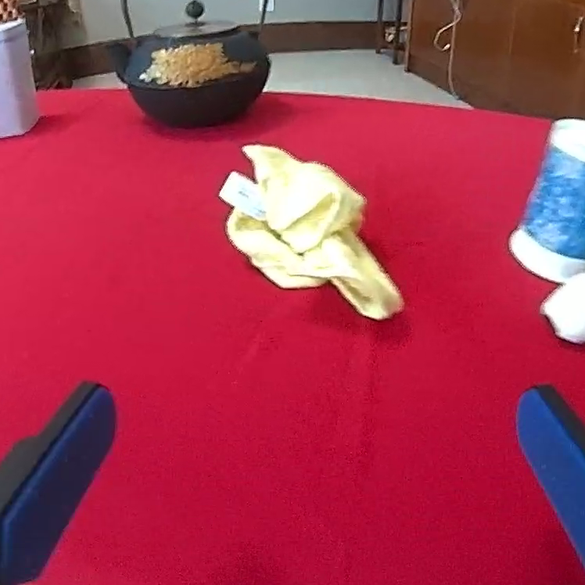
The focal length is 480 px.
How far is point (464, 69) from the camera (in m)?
1.888
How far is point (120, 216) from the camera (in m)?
0.315
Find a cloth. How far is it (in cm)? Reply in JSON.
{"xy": [310, 230], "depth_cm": 24.3}
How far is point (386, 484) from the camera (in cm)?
16.4
